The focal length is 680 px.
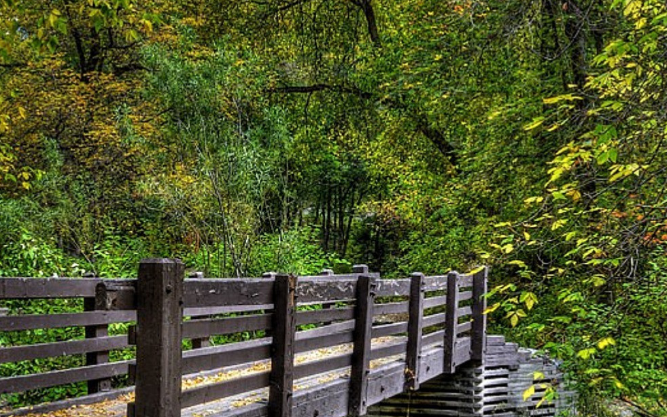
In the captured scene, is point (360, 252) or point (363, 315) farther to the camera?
point (360, 252)

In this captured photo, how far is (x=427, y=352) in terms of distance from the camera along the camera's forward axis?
9.70 m

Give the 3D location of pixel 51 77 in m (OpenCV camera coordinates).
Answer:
(-7.03, -3.25, 16.86)

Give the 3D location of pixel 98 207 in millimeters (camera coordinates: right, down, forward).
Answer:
(-5167, -9, 14705)

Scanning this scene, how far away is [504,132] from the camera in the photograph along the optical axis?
12327 millimetres

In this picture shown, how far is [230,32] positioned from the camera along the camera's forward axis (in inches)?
692

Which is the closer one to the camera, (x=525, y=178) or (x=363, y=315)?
(x=363, y=315)

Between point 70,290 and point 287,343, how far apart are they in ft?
7.32

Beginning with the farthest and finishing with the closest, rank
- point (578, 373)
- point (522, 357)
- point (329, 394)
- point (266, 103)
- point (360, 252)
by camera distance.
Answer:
point (360, 252)
point (266, 103)
point (522, 357)
point (578, 373)
point (329, 394)

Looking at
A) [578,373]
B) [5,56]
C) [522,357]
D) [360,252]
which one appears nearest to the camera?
[5,56]

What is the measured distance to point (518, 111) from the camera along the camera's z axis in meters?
11.8

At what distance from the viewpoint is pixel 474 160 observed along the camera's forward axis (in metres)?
13.3

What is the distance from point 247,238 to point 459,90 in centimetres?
480

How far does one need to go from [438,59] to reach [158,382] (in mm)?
7543

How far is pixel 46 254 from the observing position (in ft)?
29.6

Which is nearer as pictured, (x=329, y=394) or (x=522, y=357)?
(x=329, y=394)

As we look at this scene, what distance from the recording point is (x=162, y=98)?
13.3 m

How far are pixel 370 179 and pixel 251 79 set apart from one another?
282 inches

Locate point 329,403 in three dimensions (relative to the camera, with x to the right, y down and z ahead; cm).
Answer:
(-5, 199, 683)

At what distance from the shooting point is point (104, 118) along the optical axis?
16833mm

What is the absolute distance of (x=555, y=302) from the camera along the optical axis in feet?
40.4

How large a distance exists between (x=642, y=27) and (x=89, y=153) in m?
14.6

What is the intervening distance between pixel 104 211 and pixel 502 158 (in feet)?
36.2
